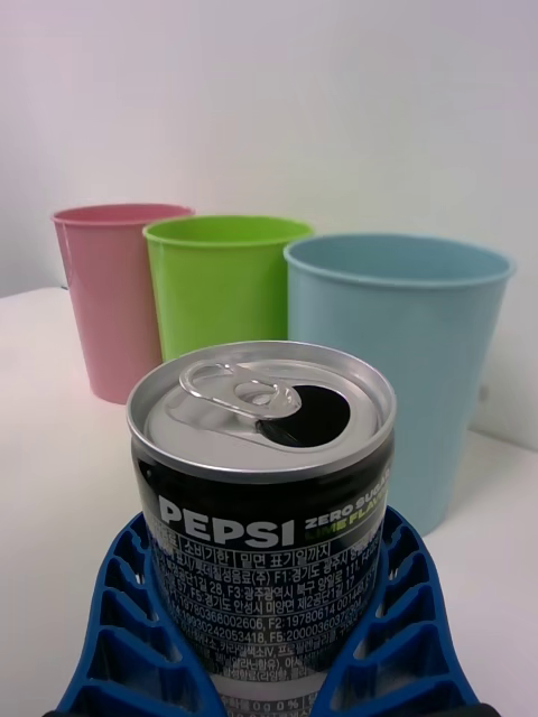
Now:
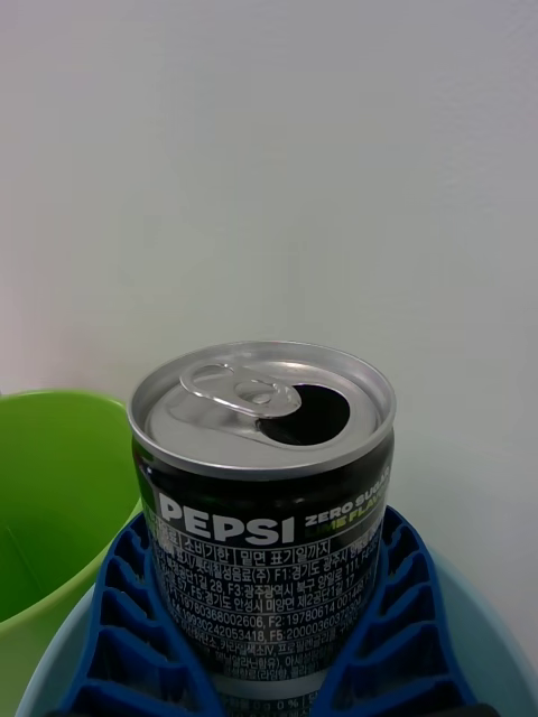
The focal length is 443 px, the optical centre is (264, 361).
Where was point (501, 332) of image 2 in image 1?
[505, 159]
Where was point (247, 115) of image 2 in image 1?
[374, 56]
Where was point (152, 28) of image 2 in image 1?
[326, 14]
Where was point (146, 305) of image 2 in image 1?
[291, 181]
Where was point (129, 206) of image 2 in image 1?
[293, 116]
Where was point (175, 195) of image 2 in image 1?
[324, 106]
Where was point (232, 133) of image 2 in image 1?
[364, 67]
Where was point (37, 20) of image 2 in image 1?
[258, 14]
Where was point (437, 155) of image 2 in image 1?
[474, 66]
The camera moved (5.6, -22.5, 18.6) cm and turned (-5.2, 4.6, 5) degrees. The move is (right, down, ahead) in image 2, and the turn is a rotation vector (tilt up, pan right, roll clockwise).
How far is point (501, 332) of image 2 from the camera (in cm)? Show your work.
Match in image 1: (505, 159)
Lens distortion: small
Without the rotation = (505, 159) rotated by (5.2, -4.6, -5) degrees = (451, 98)
Parallax in y = 98 − 332 = -234 px
Pixels from centre = 98 − 361 = -263 px
Depth = (focal length × move down − pixels from centre × move ahead) / parallax = (443 × (-22.5) − (-263) × 18.6) / (-234) = (-9967.5 − (-4891.8)) / (-234) = -5075.7 / (-234) = 21.7 cm
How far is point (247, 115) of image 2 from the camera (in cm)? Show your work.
Match in image 1: (374, 56)
Lens distortion: too large to triangulate
Depth ≈ 22.8 cm
